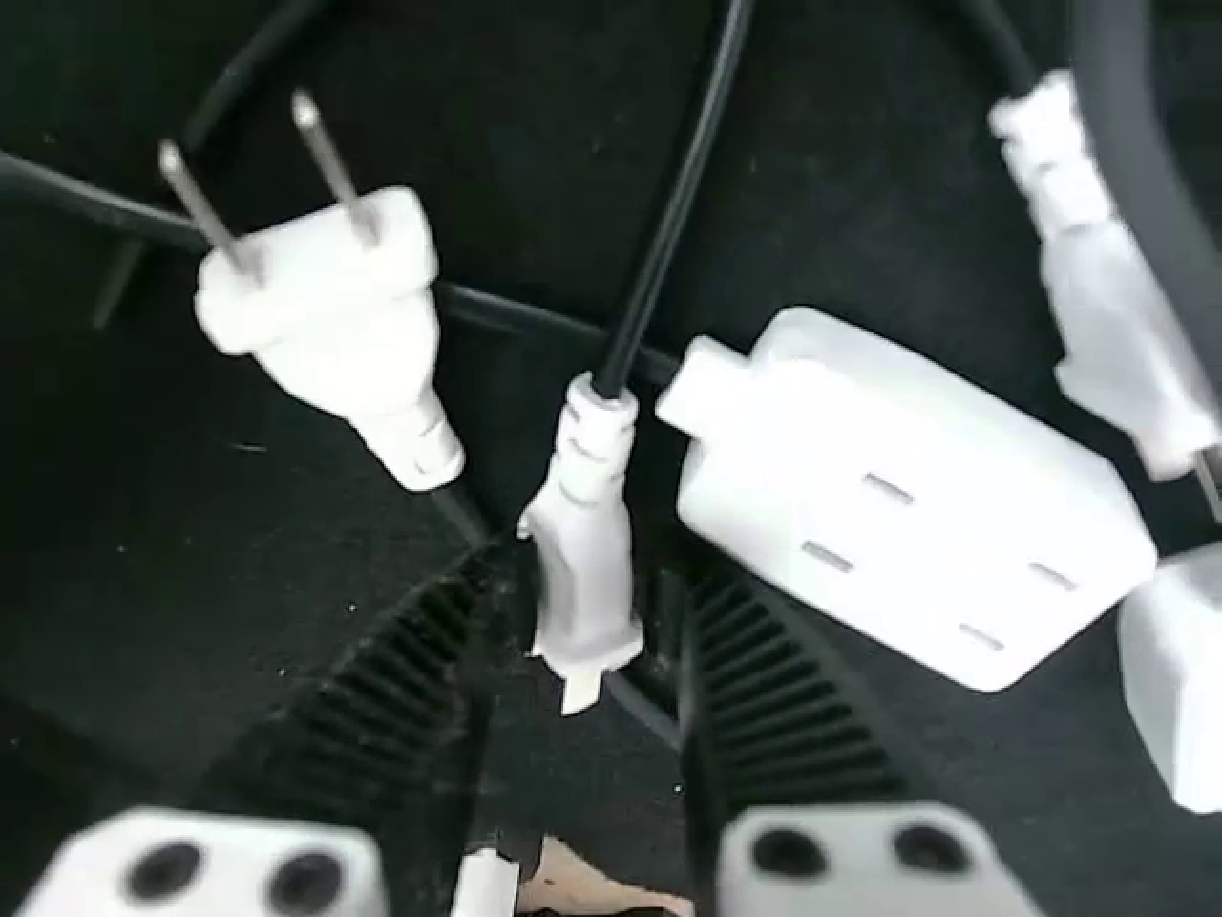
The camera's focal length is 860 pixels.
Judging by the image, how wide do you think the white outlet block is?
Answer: 33 millimetres
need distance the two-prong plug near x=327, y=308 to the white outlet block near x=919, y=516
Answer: 71 millimetres
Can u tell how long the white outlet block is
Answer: 58 millimetres
